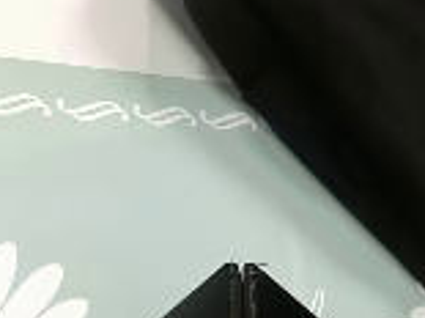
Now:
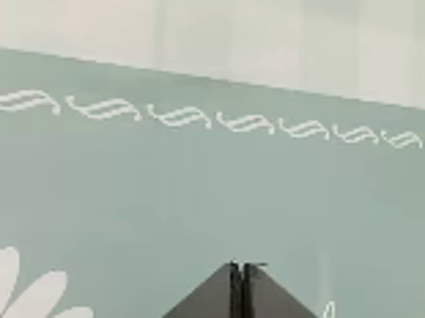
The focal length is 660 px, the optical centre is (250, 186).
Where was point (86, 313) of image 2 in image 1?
[82, 305]
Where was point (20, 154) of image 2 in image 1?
[14, 155]
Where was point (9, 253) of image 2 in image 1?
[7, 248]
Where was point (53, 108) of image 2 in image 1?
[44, 110]
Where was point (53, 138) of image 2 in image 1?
[45, 139]
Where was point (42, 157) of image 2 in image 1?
[35, 157]
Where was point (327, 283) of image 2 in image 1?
[315, 273]
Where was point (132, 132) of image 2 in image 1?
[120, 132]
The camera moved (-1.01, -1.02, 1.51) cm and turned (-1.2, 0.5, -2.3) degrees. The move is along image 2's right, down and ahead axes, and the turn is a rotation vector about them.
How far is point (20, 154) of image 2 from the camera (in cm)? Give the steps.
Same point in image 1: (14, 155)
Lens distortion: small
Corrected for the turn = (14, 155) rotated by (1.2, -0.5, 2.3) degrees = (9, 131)
Parallax in y = 131 − 154 = -23 px
Pixels from centre = 131 − 186 = -55 px
Depth = (focal length × move down − pixels from centre × move ahead) ÷ parallax = (660 × (-1.02) − (-55) × 1.51) ÷ (-23) = (-673.2 − (-83.05)) ÷ (-23) = -590.15 ÷ (-23) = 25.7 cm
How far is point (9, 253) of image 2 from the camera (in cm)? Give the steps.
Same point in image 1: (7, 248)
Lens distortion: small
Corrected for the turn = (7, 248) rotated by (1.2, -0.5, 2.3) degrees = (-1, 224)
Parallax in y = 224 − 253 = -29 px
Pixels from centre = 224 − 186 = 38 px
Depth = (focal length × move down − pixels from centre × move ahead) ÷ parallax = (660 × (-1.02) − 38 × 1.51) ÷ (-29) = (-673.2 − 57.38) ÷ (-29) = -730.58 ÷ (-29) = 25.2 cm
